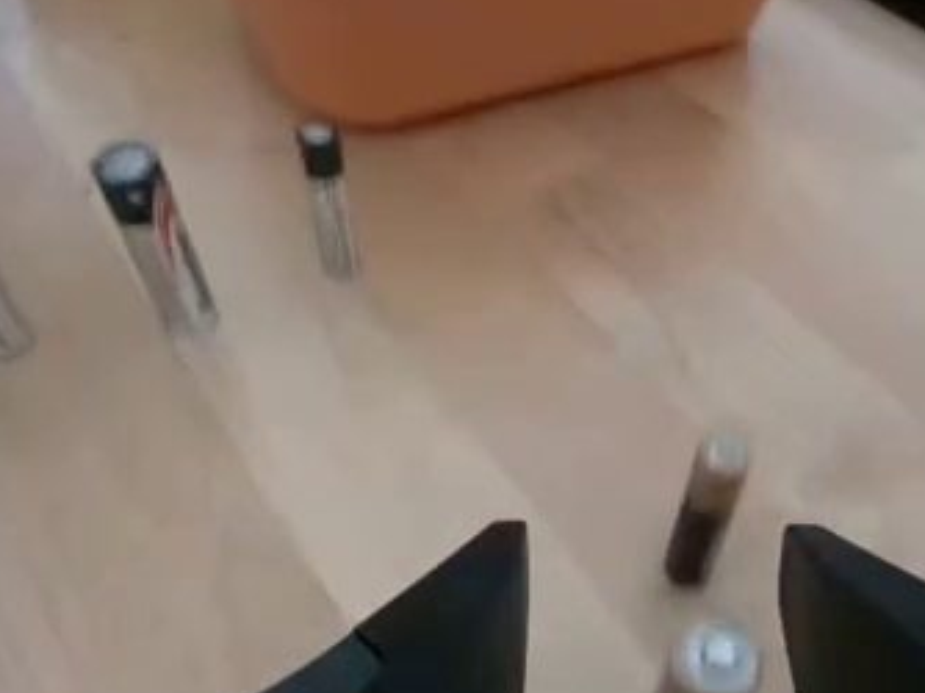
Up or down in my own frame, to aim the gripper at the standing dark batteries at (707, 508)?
down
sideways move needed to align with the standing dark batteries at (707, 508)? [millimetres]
right: 13 millimetres
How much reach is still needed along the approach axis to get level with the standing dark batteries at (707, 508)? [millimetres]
54 millimetres
